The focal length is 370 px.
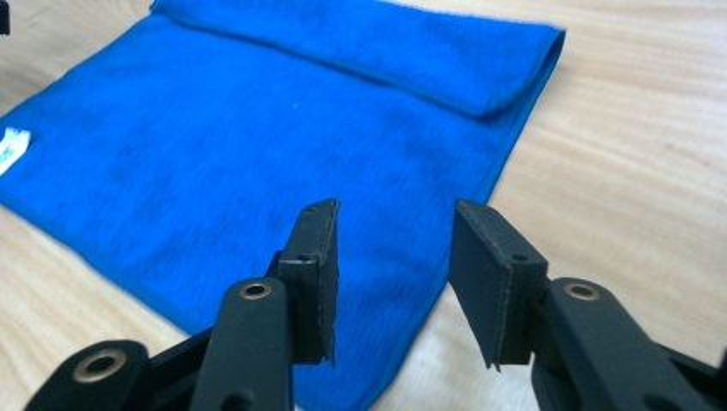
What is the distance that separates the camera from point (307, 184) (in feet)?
0.585

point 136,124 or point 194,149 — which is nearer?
point 194,149

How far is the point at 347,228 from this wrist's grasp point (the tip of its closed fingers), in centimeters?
5.1

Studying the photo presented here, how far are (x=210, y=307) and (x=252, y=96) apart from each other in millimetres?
130

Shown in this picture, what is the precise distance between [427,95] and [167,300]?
158 mm

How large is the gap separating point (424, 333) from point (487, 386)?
2.6 centimetres

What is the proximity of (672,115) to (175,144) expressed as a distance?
9.93 inches

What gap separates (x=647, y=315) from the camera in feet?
0.412

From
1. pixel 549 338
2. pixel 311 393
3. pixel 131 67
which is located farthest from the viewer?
pixel 131 67

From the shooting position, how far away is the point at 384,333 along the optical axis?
13.4 cm

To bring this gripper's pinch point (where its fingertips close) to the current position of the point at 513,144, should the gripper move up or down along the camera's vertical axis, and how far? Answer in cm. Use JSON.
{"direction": "up", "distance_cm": 3.5}

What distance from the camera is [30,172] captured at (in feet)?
0.688

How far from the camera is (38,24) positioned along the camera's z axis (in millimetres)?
330

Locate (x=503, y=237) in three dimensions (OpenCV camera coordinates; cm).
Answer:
(3.0, 0.7, 8.0)

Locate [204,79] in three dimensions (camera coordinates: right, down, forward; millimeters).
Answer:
(-102, -81, 240)

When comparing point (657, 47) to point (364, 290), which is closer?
point (364, 290)

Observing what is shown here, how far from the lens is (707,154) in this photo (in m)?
0.159

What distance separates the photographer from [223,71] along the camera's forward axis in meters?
0.243

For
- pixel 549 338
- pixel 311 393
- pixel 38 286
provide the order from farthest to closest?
pixel 38 286 > pixel 311 393 > pixel 549 338

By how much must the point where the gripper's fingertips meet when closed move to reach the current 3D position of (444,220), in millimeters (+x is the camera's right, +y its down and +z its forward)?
(26, 0, 45)

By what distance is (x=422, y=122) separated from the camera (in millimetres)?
191

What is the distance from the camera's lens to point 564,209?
153mm

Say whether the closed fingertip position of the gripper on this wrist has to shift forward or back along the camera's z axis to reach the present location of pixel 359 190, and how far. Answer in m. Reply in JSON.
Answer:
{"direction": "forward", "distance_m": 0.059}

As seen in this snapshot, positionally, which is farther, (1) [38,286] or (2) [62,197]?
(2) [62,197]

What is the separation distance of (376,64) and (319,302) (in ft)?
0.593

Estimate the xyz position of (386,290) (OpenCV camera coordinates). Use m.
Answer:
(0.009, 0.033, 0.143)
